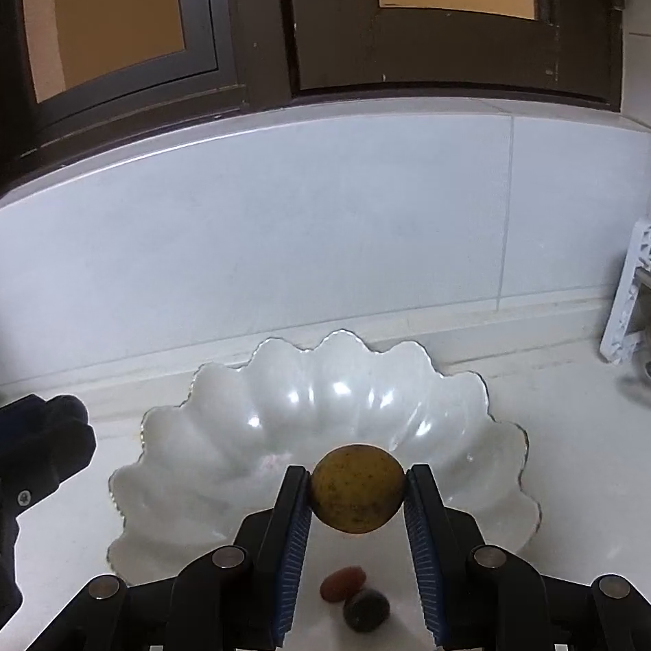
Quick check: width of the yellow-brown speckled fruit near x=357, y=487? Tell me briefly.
About 2.5 centimeters across.
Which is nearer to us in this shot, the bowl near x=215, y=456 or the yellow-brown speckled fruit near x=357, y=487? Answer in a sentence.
I'd say the yellow-brown speckled fruit.
